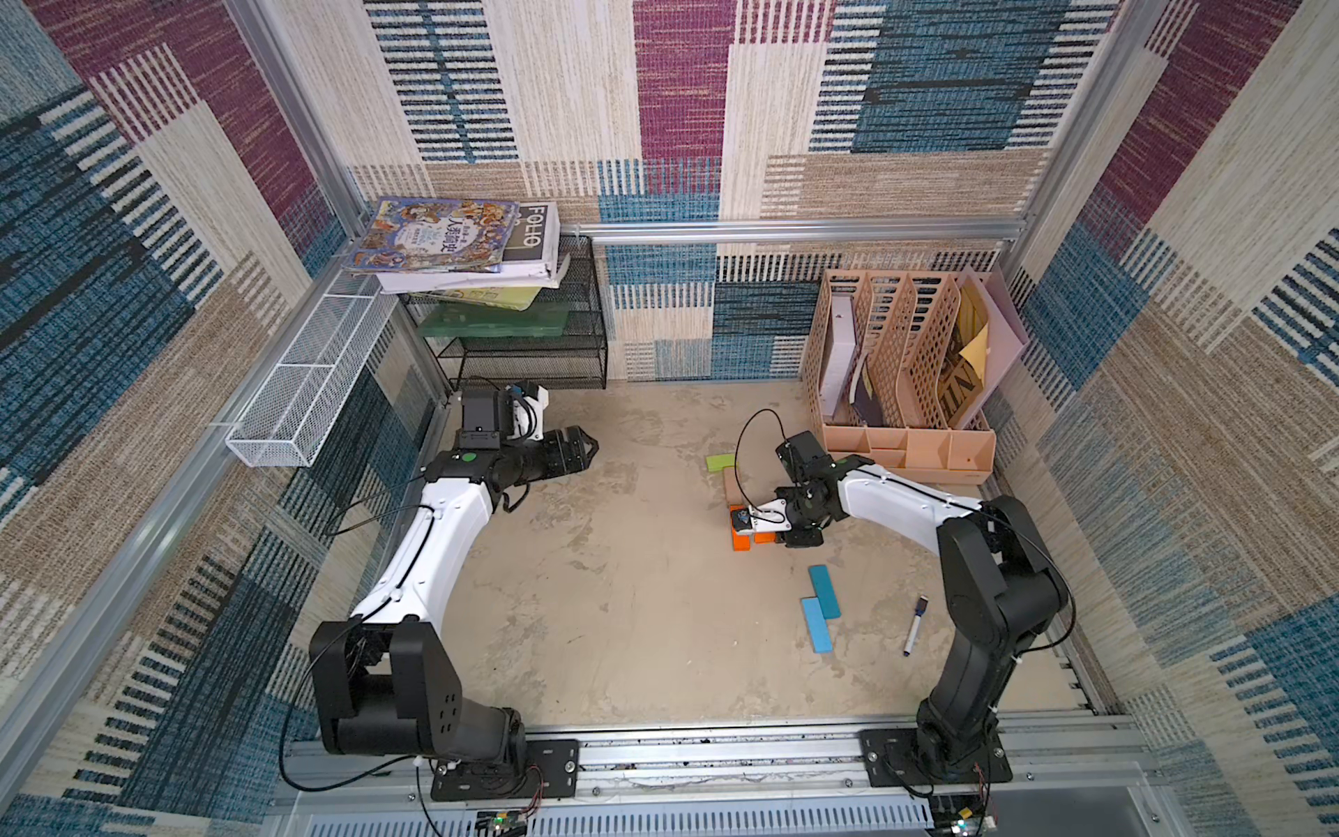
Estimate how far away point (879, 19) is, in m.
0.727
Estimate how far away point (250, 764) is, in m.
0.702
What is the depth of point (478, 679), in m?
0.831
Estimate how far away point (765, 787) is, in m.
0.740
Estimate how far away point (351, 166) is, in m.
0.868
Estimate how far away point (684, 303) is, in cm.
111.4
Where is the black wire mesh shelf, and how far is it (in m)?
(550, 334), 0.961 m
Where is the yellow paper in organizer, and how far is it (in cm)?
(976, 352), 92.2 cm
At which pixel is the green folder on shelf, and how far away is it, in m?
(460, 319), 0.995 m
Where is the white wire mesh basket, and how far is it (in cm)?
(286, 424), 71.1 cm
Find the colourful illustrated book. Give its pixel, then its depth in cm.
(398, 233), 83.4 cm
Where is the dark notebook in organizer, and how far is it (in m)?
(870, 413), 1.118 m
